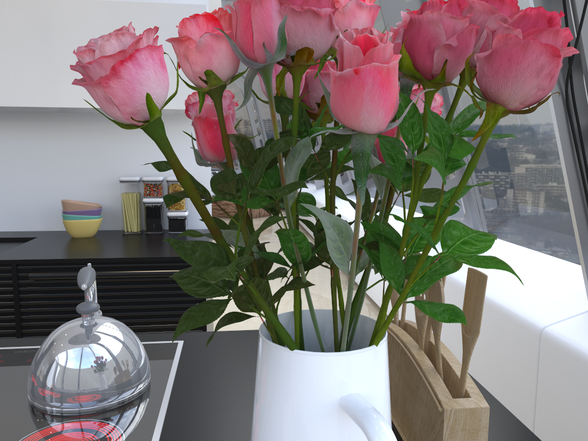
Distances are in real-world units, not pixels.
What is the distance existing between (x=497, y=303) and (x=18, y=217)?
2.58m

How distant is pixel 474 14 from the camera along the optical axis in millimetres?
413

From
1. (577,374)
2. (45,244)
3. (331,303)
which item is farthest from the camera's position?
(331,303)

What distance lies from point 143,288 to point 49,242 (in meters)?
0.66

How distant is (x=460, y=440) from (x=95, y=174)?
8.75 ft

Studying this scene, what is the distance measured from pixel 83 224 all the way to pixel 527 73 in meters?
2.63

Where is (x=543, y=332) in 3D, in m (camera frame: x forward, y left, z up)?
(1.97, -0.97, -0.44)

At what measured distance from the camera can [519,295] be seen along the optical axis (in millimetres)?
2321

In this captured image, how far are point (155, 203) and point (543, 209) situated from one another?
2079 millimetres

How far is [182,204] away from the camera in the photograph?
2823 millimetres

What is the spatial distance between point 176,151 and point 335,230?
2700 mm

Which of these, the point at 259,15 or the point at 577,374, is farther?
the point at 577,374

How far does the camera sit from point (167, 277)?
2.22 m

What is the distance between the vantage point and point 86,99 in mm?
2522

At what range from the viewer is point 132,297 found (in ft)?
7.28

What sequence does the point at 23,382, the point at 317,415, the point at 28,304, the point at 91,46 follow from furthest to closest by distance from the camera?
the point at 28,304 > the point at 23,382 > the point at 317,415 > the point at 91,46

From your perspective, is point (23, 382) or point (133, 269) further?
point (133, 269)

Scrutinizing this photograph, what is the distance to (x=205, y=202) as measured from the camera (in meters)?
0.48

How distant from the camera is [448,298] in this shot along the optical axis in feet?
9.32

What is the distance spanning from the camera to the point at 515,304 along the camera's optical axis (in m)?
2.25

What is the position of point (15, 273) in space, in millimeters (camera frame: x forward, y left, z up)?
(2130, 1166, -222)

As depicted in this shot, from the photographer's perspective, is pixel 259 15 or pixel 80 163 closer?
pixel 259 15

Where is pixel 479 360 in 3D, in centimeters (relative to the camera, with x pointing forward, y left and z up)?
(249, -90, -69)
